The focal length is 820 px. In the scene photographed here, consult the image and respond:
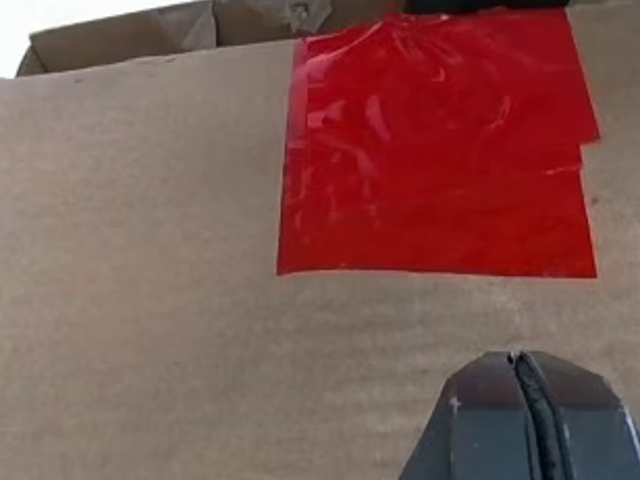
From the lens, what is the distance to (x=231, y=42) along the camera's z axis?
0.158 metres

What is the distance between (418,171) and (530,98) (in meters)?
0.024

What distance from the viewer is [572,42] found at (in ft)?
0.478

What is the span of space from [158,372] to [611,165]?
74mm

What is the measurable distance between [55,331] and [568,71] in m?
0.093

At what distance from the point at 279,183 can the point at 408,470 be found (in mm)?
71

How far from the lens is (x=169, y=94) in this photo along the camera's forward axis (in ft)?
0.511

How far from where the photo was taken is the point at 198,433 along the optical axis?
108mm

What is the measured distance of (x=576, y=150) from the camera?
127mm

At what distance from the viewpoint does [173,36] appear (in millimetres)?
161

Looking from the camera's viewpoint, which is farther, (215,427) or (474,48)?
(474,48)

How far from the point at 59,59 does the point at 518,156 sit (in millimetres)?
91

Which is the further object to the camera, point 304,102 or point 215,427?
point 304,102

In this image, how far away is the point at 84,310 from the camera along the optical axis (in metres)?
0.127

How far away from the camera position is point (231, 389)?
11.1 centimetres

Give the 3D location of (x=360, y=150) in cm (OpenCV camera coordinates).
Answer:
(0.7, -1.4, 13.6)

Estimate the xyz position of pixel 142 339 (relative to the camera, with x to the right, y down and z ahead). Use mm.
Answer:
(-25, 14, 121)

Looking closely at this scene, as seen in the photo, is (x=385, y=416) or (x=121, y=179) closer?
(x=385, y=416)

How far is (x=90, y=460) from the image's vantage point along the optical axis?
11.0 cm

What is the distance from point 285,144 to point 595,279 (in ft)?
0.186

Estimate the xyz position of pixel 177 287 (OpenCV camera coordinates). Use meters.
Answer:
(-0.020, 0.007, 0.125)
